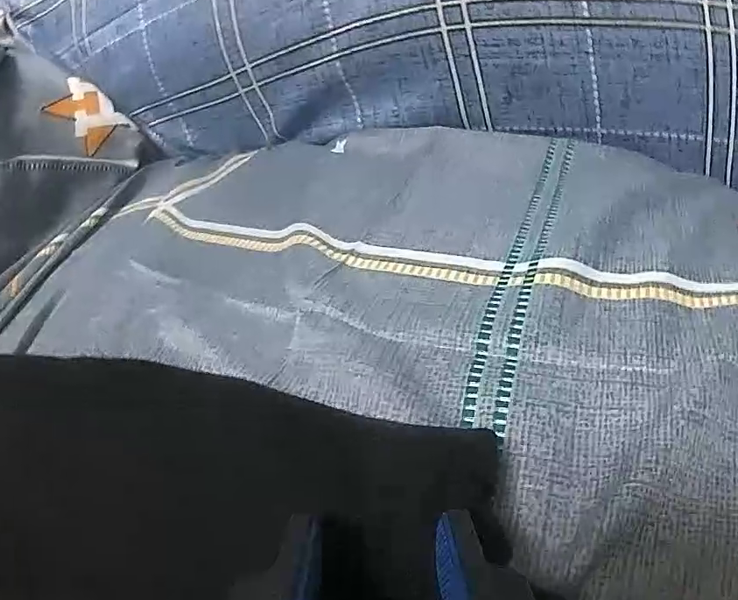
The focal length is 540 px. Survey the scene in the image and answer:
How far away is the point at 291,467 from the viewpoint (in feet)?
0.464

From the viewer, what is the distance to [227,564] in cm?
12.4

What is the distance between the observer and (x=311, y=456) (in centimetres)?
14.3

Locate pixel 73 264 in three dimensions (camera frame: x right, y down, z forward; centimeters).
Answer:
(-19.6, -3.0, 32.2)

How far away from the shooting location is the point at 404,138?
32.6 cm

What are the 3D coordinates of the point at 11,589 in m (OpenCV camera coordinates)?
(-0.114, 0.085, 0.124)

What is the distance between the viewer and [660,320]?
0.177 metres

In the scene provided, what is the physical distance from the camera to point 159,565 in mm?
126

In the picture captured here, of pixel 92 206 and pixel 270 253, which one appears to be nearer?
pixel 270 253

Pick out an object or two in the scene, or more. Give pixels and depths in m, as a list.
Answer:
- pants [190,485]: 0.142 m

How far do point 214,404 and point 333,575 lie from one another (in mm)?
69

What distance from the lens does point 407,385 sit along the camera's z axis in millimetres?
175

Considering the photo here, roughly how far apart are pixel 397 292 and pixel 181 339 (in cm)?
9.1

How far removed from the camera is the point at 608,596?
0.362 ft

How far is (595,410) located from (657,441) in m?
0.022

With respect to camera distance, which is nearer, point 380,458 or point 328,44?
point 380,458

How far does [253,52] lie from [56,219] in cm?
19.0

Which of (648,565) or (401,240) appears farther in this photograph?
(401,240)
